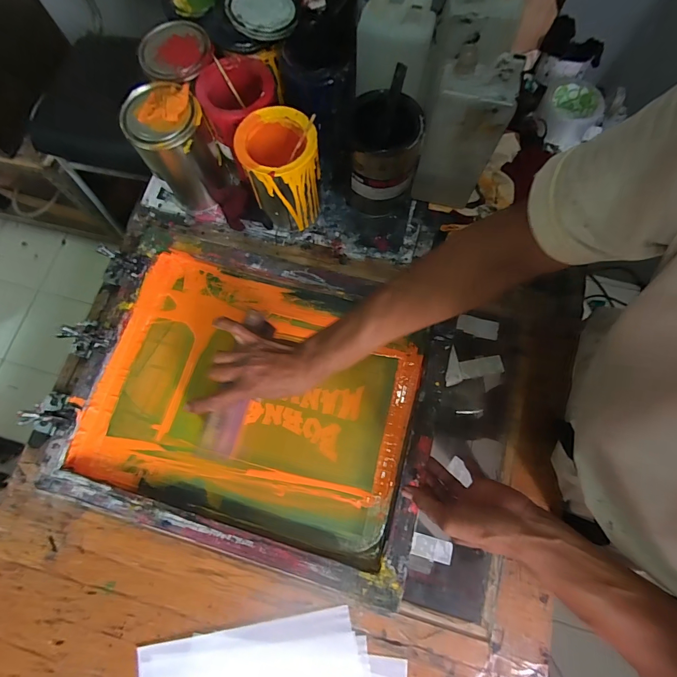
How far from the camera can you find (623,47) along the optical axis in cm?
65.5

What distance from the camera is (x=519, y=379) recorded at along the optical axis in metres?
0.524

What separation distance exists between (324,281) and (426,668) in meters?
0.515

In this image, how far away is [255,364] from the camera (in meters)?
0.432

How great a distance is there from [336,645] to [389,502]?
18.1cm

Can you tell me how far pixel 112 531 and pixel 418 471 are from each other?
16.65 inches

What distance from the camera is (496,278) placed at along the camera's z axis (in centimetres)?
35.0

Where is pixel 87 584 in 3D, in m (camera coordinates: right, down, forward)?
(-0.332, 0.325, 0.475)

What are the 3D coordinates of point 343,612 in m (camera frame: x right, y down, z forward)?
(0.007, 0.350, 0.459)

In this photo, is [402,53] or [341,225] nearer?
[402,53]

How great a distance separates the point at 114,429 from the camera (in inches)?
20.35

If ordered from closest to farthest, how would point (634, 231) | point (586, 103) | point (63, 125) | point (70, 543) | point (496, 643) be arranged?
1. point (634, 231)
2. point (496, 643)
3. point (70, 543)
4. point (586, 103)
5. point (63, 125)

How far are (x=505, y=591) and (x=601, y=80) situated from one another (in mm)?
916

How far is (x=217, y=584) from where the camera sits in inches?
18.48

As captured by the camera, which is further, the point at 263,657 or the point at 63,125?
the point at 63,125

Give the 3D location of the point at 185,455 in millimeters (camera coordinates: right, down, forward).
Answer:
(-219, 167, 512)

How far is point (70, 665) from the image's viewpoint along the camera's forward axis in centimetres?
45.0

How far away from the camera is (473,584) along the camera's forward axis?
462 mm

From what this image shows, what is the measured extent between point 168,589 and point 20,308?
1440mm

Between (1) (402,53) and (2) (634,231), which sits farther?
(1) (402,53)

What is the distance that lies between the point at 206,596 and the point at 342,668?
192 mm

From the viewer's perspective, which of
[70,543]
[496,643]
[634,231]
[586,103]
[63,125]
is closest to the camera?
[634,231]

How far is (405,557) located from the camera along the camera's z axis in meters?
0.442
